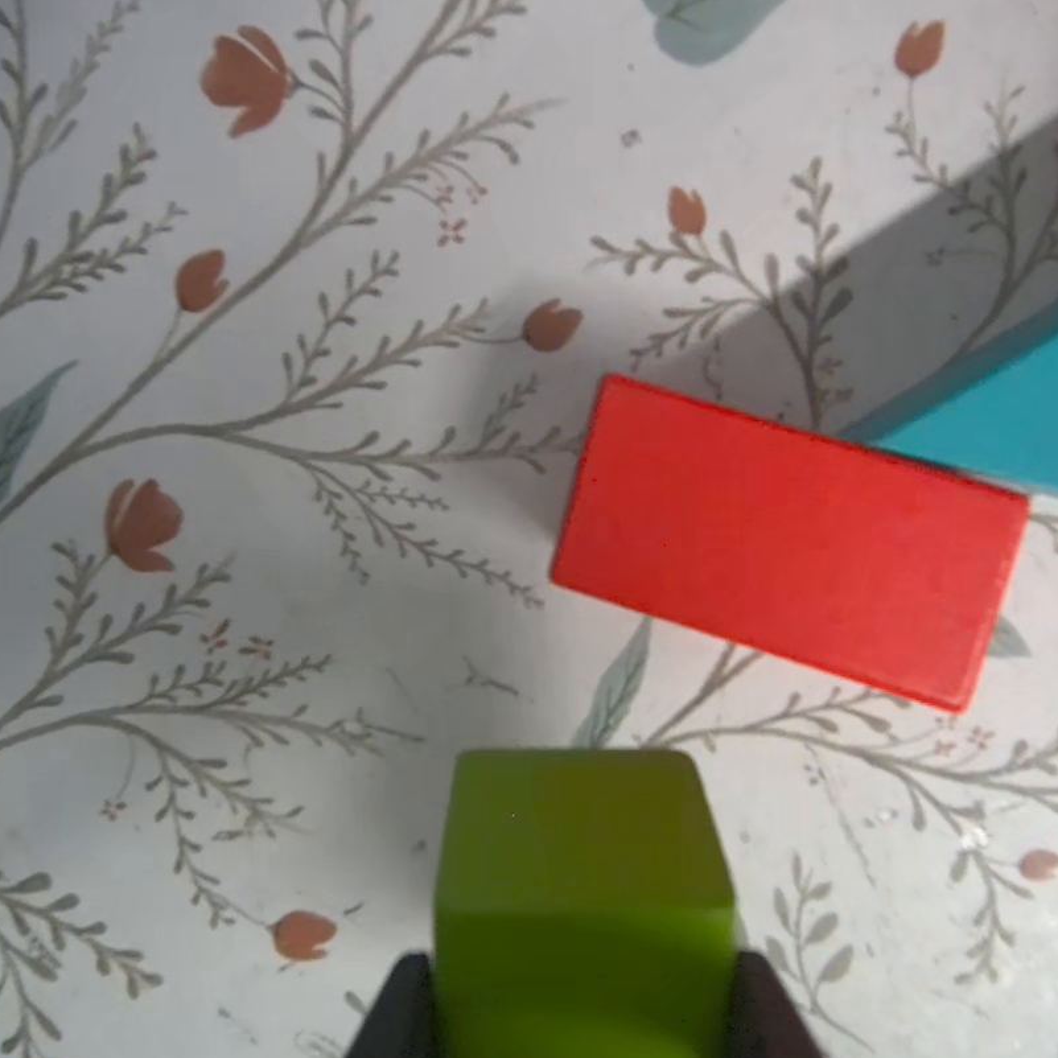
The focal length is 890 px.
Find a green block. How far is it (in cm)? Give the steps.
Position in the image: (580, 882)
Opposite edges: (439, 1019), (725, 1019)
Apparent size = 725 − 439 = 286 px
Actual size ≈ 2.7 cm
Distance = focal length × actual size / apparent size = 890 × 2.7 / 286 = 8.4 cm
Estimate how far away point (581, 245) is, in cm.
14.6
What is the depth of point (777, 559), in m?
0.118
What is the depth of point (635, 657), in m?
0.150
